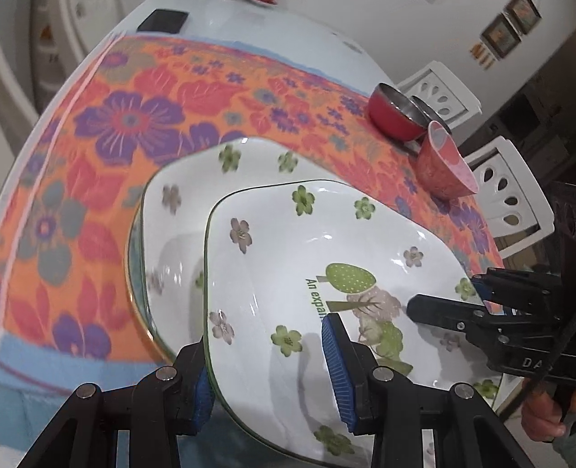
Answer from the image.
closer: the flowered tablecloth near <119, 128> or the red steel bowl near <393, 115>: the flowered tablecloth
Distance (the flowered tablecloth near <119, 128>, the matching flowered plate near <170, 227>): 14.5cm
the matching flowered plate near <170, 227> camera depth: 14.8cm
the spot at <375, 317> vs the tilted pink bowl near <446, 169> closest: the spot at <375, 317>
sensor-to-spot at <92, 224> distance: 16.1cm
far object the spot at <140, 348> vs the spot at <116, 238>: the spot at <116, 238>
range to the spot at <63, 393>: 9.9cm
